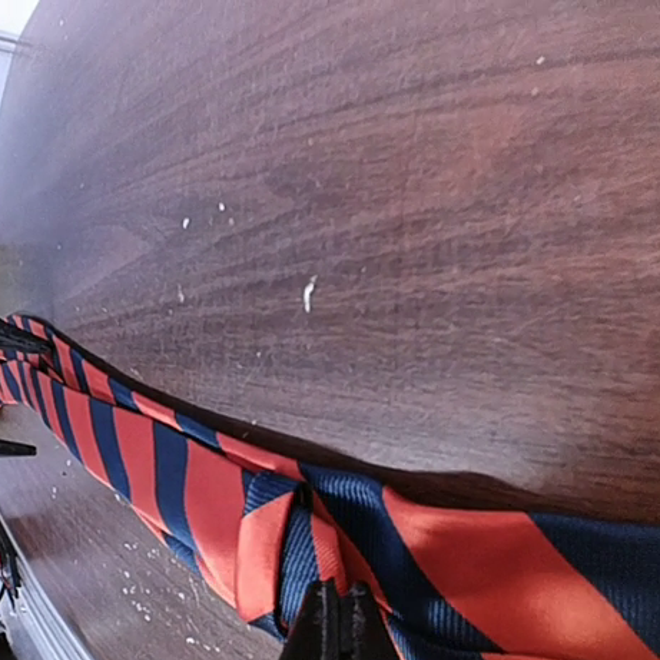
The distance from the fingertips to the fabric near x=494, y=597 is 3.2cm.
